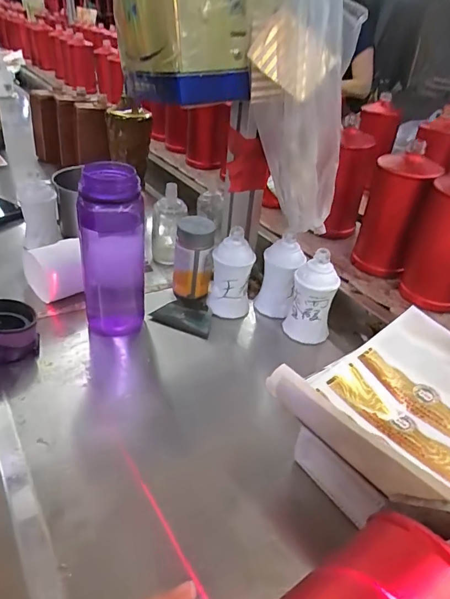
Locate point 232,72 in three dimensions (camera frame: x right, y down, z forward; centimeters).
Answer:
(0.8, -22.9, 43.5)

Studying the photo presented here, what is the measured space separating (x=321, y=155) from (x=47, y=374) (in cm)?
37.9

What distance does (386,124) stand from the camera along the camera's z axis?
0.850m

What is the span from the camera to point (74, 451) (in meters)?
0.394

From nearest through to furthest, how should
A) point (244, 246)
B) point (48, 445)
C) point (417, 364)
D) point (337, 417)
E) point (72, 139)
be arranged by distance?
point (337, 417) → point (48, 445) → point (417, 364) → point (244, 246) → point (72, 139)

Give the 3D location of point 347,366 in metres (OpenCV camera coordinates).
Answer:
(0.117, 0.064, 0.414)

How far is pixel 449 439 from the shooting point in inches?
15.00

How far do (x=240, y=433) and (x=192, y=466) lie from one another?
0.304 feet

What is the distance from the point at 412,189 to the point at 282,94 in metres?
0.244

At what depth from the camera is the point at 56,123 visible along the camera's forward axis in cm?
92.4

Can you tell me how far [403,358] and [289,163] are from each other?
0.800 ft

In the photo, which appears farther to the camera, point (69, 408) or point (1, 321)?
point (1, 321)

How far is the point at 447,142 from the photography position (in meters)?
0.793

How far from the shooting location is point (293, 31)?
1.415ft

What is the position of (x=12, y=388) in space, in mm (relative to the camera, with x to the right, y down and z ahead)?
(-223, 93, 451)

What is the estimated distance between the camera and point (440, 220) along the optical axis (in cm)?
57.3

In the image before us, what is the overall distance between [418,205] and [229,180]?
26.4 cm

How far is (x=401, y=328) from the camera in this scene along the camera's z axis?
47.9cm

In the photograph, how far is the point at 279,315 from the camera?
0.587 metres

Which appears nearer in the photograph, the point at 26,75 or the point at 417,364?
the point at 417,364

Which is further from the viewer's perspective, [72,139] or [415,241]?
[72,139]

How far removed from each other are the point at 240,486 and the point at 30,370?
37.5 centimetres

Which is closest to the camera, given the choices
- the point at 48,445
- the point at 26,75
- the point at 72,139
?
the point at 48,445
